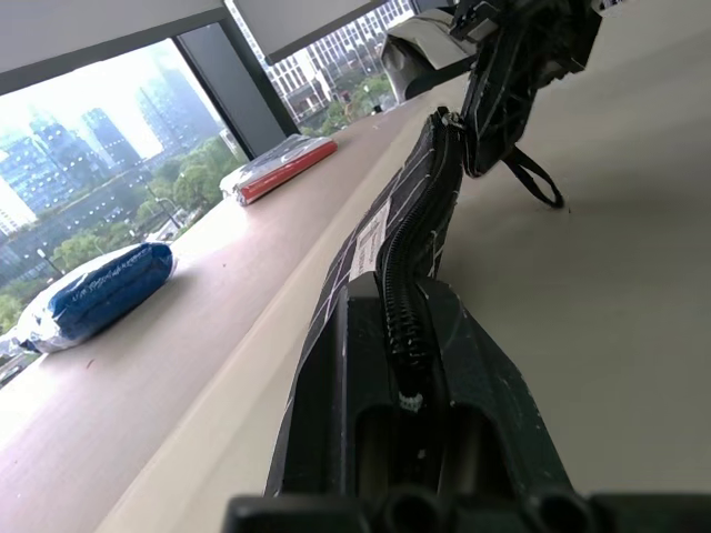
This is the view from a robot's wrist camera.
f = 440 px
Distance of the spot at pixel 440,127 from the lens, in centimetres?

about 17 cm

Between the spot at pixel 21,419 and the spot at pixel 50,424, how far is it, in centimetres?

about 7 cm

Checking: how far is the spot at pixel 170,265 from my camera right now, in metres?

about 0.51 m

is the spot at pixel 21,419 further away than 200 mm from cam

yes

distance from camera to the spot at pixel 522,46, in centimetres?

about 17 cm

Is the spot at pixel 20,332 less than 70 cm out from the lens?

yes

